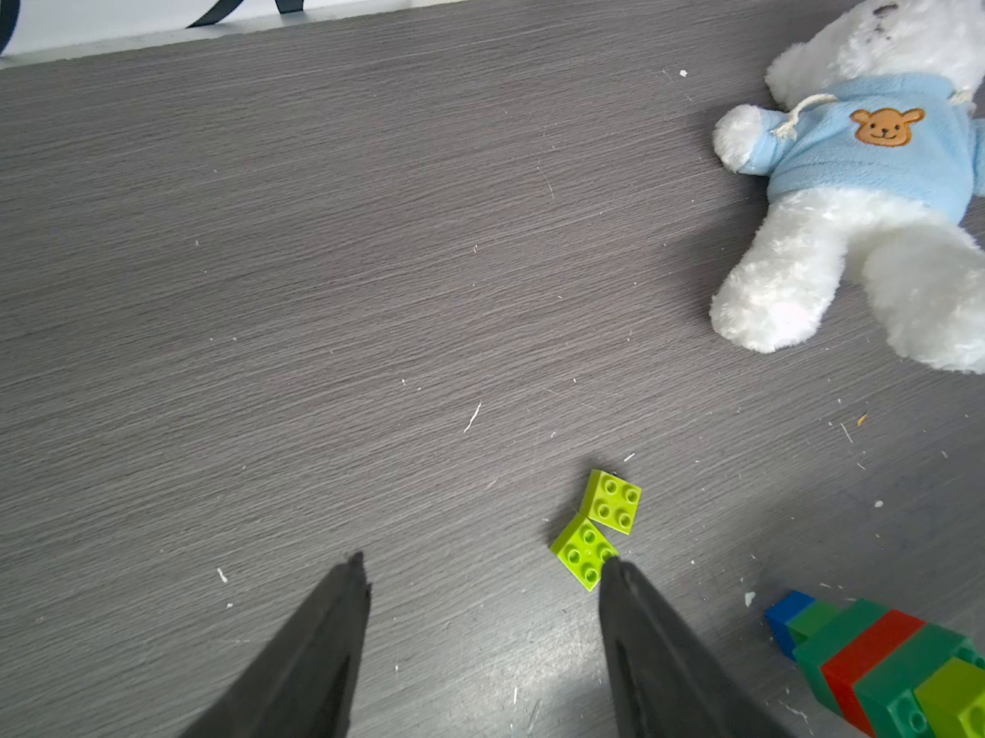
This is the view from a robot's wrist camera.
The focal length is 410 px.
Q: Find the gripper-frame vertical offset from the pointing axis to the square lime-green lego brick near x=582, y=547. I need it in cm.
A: down by 15 centimetres
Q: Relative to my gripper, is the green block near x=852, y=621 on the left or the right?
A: right
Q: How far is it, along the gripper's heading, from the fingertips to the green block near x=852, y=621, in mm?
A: 100 millimetres
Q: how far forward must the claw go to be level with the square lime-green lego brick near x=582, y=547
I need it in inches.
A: 5 inches
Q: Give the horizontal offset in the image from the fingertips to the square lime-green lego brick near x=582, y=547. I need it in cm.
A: right by 7 centimetres
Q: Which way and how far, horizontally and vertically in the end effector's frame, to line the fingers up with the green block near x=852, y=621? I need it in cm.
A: right by 24 centimetres, down by 17 centimetres
